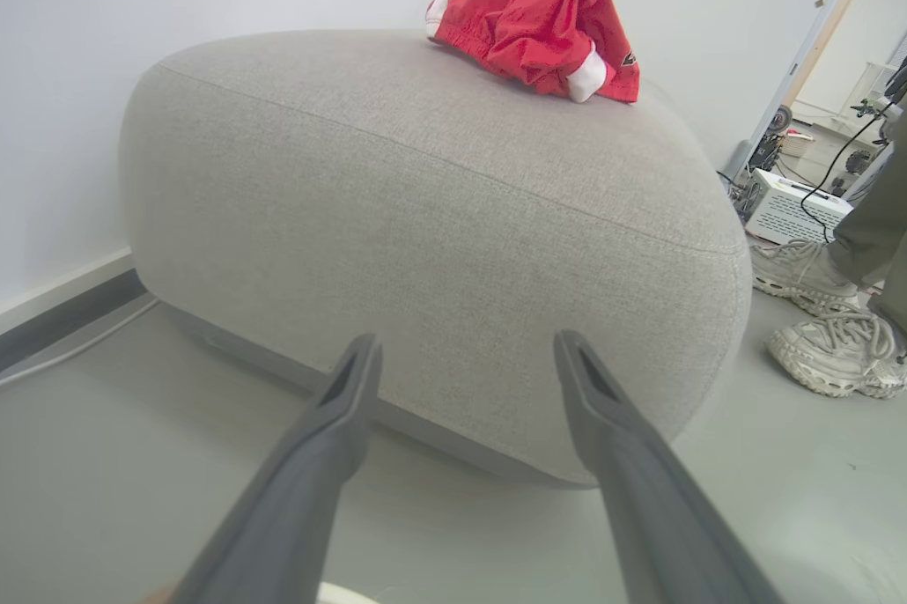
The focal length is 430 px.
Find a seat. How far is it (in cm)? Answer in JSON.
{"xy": [440, 198], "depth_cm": 29.8}
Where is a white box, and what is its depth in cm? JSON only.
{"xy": [792, 208], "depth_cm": 118.8}
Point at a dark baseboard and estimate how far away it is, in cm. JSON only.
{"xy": [19, 335], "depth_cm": 45.2}
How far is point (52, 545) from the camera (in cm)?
33.6
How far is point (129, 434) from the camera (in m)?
0.429
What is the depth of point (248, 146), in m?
0.318
